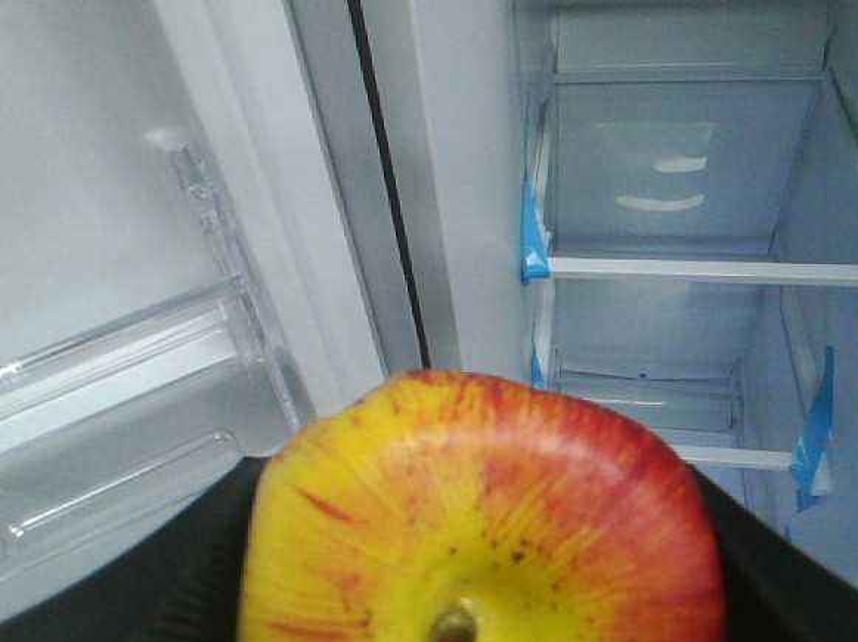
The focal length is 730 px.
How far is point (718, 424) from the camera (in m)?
1.132
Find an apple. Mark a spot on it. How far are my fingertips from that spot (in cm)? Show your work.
Where the fingertips would meet: pixel (470, 509), depth ≈ 12.0 cm
Apple: pixel (480, 548), depth ≈ 8.6 cm
Forward = object depth - fingertip depth = 8.6 - 12.0 = -3.4 cm
Right of the fingertips ≈ 0.1 cm
Down from the fingertips ≈ -0.4 cm
Straight-line distance = sqrt(forward^2 + right^2 + down^2) = sqrt((-3.4)^2 + 0.1^2 + (-0.4)^2) = 3.4 cm
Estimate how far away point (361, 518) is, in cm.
8.5
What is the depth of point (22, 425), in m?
0.302
